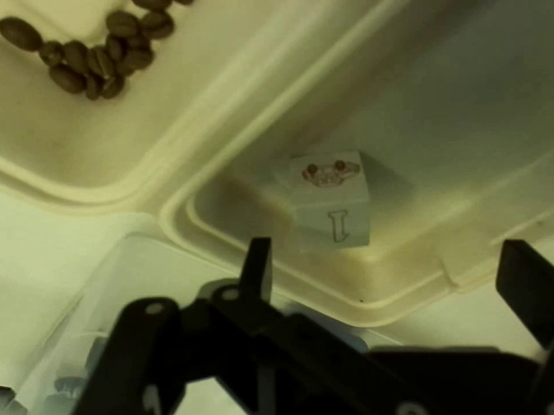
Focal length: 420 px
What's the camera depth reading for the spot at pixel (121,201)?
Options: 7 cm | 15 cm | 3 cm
15 cm
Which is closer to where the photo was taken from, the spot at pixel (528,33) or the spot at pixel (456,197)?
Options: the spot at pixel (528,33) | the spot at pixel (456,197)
the spot at pixel (528,33)
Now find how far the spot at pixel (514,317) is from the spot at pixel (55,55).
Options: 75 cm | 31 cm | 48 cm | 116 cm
31 cm
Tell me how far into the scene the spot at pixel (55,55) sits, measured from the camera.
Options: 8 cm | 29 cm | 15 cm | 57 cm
15 cm
